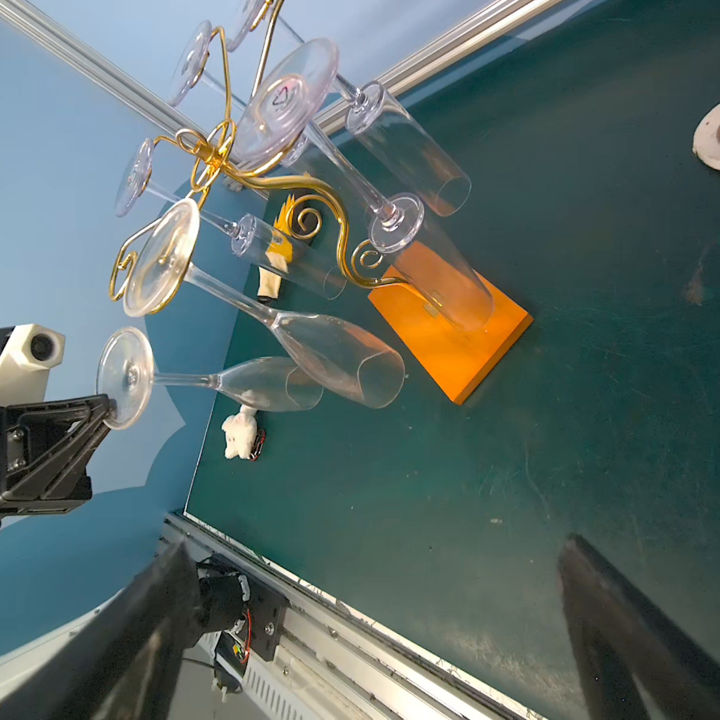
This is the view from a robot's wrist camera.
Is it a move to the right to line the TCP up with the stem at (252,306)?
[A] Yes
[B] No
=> [B] No
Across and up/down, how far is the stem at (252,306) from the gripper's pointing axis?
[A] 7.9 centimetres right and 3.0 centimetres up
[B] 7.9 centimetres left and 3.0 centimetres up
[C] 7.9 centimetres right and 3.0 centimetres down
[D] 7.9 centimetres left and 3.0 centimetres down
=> [D] 7.9 centimetres left and 3.0 centimetres down
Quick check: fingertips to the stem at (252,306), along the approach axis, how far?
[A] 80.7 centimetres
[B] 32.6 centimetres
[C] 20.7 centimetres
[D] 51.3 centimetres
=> [C] 20.7 centimetres
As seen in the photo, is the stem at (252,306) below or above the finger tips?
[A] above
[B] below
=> [A] above
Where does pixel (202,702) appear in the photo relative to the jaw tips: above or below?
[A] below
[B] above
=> [A] below
